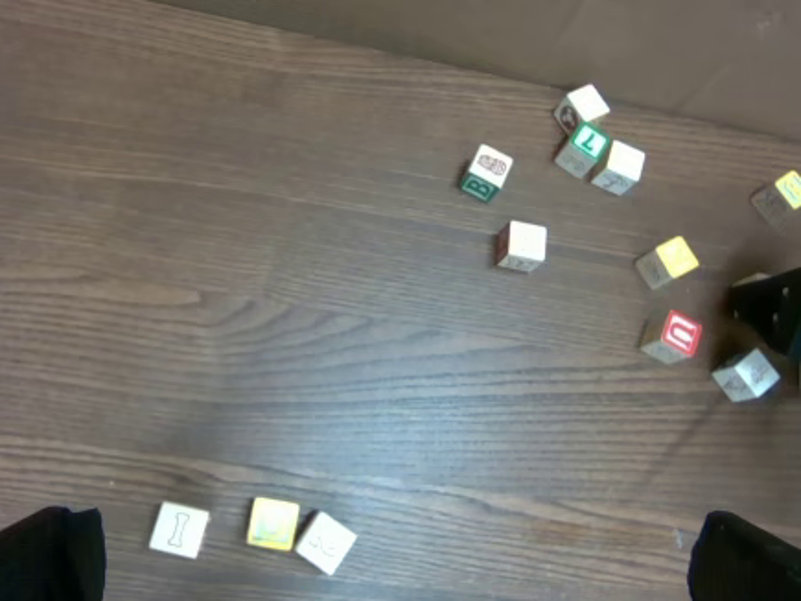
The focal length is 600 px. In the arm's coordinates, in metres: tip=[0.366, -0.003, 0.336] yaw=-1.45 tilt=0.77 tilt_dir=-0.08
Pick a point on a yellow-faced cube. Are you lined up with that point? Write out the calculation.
Yellow-faced cube: pixel (273, 513)
Where the gripper would land, going straight down: (282, 519)
Gap right in the image ≈ -0.007 m
Gap up in the image ≈ 0.004 m
Image right, in the arm's axes = (cos(yaw), sin(yaw)) = (cos(-1.45), sin(-1.45)) = (0.121, -0.993)
Image up, in the arm's axes = (-sin(yaw), cos(yaw)) = (0.993, 0.121)
Move = gap right × image right + gap up × image up = -0.007 × (0.121, -0.993) + 0.004 × (0.993, 0.121) = (0.003, 0.007) m
Goal = tip + move = (0.366, -0.003) + (0.003, 0.007) = (0.369, 0.004) m
Distance to move = √(0.003² + 0.007²) = 0.008 m
Lined up (within 0.02 m)? 0.008 < 0.02, so yes
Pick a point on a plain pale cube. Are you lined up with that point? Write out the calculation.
Plain pale cube: pixel (326, 541)
Where the gripper would land, going straight down: (282, 519)
Gap right in the image ≈ 0.030 m
Gap up in the image ≈ -0.014 m
Image right, in the arm's axes = (cos(yaw), sin(yaw)) = (cos(-1.45), sin(-1.45)) = (0.121, -0.993)
Image up, in the arm's axes = (-sin(yaw), cos(yaw)) = (0.993, 0.121)
Move = gap right × image right + gap up × image up = 0.030 × (0.121, -0.993) + (-0.014) × (0.993, 0.121) = (-0.010, -0.031) m
Goal = tip + move = (0.366, -0.003) + (-0.010, -0.031) = (0.356, -0.034) m
Distance to move = √((-0.010)² + (-0.031)²) = 0.033 m
Lined up (within 0.02 m)? 0.033 ≥ 0.02, so no
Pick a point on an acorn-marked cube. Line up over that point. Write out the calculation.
Acorn-marked cube: pixel (481, 183)
Where the gripper would land, going straight down: (282, 519)
Gap right in the image ≈ 0.149 m
Gap up in the image ≈ 0.264 m
Image right, in the arm's axes = (cos(yaw), sin(yaw)) = (cos(-1.45), sin(-1.45)) = (0.121, -0.993)
Image up, in the arm's axes = (-sin(yaw), cos(yaw)) = (0.993, 0.121)
Move = gap right × image right + gap up × image up = 0.149 × (0.121, -0.993) + 0.264 × (0.993, 0.121) = (0.280, -0.116) m
Goal = tip + move = (0.366, -0.003) + (0.280, -0.116) = (0.646, -0.119) m
Distance to move = √(0.280² + (-0.116)²) = 0.303 m
Already lined up (within 0.02 m)? 0.303 ≥ 0.02, so no
